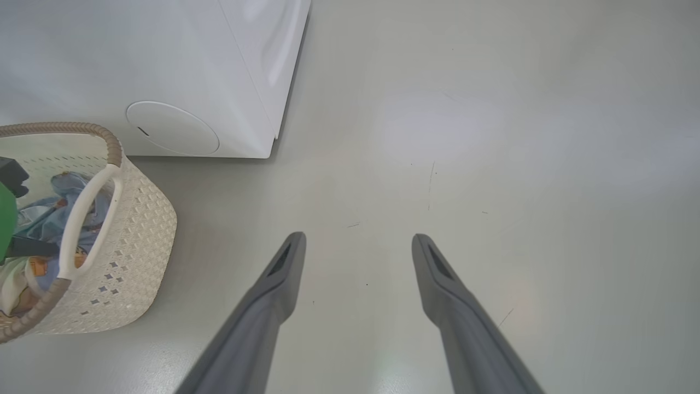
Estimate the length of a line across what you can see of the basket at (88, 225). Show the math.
Real size ≈ 20.4 cm
Opposite edges: (88, 123), (88, 331)
Size in pixels = 331 - 123 = 208 px
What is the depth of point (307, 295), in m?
0.30
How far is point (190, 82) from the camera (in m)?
0.26
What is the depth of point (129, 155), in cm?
38.3
